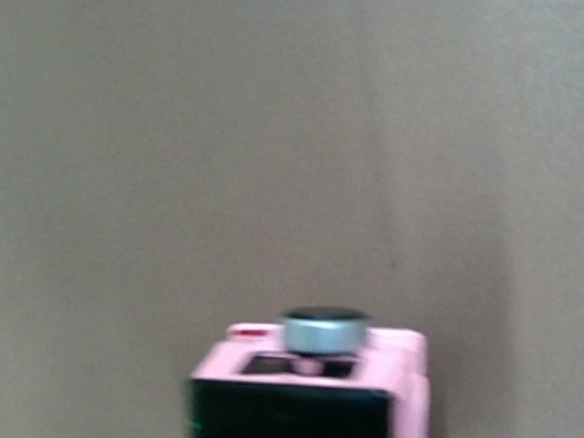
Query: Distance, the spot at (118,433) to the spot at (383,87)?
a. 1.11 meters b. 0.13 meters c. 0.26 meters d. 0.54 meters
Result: b
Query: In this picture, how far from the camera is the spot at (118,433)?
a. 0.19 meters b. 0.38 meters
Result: a
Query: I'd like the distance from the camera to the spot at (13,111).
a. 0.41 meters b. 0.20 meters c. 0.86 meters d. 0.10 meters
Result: b
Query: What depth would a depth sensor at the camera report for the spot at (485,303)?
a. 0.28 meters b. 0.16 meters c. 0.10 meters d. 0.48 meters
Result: b
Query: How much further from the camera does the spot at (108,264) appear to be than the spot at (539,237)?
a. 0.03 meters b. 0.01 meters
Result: a
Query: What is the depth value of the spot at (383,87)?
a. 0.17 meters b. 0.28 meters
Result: a
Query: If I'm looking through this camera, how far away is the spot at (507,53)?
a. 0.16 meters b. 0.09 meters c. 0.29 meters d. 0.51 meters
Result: a
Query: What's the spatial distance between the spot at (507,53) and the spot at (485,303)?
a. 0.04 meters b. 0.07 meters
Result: b
